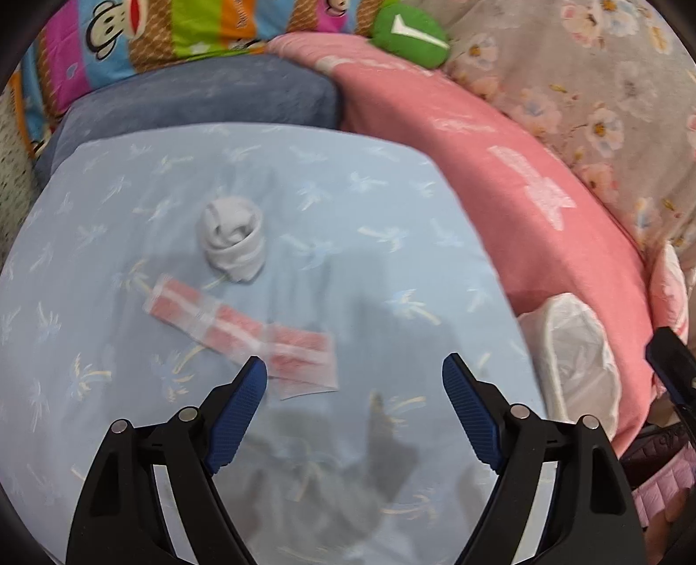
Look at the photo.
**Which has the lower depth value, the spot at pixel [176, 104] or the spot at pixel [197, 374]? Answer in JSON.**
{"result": "spot at pixel [197, 374]"}

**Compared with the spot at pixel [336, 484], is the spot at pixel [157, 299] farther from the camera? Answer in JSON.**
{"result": true}

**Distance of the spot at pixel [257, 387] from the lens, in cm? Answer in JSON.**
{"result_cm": 10.1}

